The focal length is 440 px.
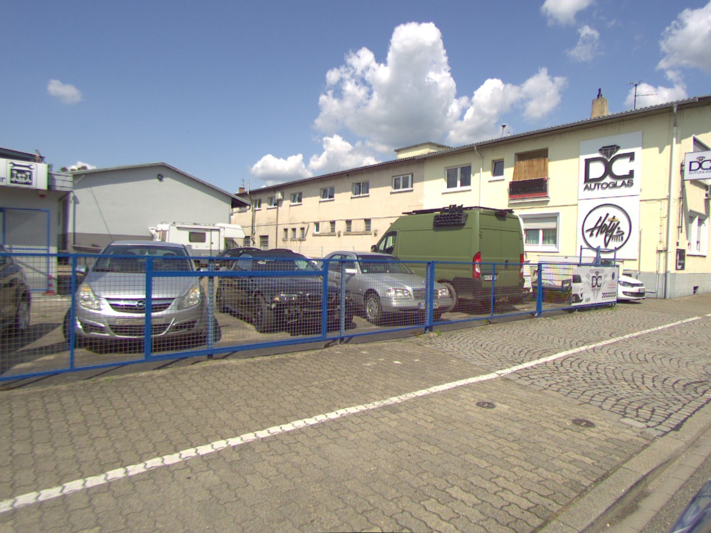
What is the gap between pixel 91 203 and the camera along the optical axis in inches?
1164

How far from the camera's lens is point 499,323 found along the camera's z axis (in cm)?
925

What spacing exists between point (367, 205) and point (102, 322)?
2618 cm

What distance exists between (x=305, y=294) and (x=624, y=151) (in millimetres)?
16769

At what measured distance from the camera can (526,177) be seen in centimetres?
2124

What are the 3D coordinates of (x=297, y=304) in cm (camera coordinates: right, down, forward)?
(-79, 51, 608)

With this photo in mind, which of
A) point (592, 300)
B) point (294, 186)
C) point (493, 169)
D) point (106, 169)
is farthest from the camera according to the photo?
point (294, 186)

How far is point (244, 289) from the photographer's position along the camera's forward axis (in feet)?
18.2

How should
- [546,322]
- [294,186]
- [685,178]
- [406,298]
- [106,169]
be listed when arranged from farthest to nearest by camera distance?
[294,186], [106,169], [685,178], [546,322], [406,298]

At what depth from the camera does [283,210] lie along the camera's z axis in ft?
132

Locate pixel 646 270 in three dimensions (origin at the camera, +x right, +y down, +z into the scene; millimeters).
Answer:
(11705, 139, 17375)

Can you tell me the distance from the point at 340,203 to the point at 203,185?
10573mm

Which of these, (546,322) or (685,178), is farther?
(685,178)

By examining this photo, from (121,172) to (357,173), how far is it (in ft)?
53.0

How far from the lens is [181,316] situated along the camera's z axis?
233 inches

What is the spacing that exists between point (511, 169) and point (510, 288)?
14.4 m

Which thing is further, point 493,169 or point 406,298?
point 493,169

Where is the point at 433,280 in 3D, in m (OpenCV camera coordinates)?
(1.68, 0.28, 9.54)

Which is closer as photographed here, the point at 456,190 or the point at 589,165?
the point at 589,165

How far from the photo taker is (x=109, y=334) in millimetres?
5557

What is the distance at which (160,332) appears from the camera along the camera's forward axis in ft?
19.4

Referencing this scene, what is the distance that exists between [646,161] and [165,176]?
1167 inches

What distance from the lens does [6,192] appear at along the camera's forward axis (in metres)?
11.5
